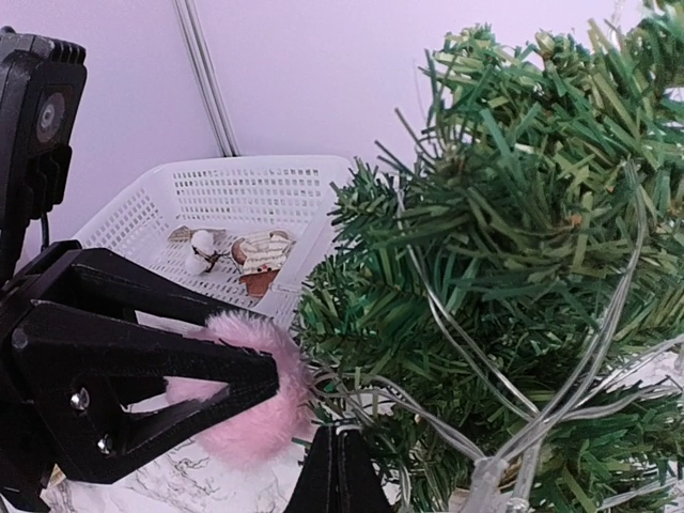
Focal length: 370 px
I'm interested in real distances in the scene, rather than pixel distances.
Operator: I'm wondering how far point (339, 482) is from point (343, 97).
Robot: 58.1 centimetres
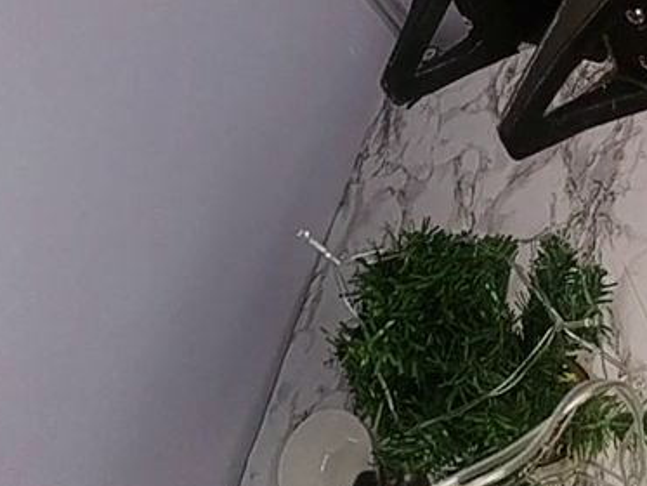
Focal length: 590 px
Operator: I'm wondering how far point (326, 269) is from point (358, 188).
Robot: 12.7 centimetres
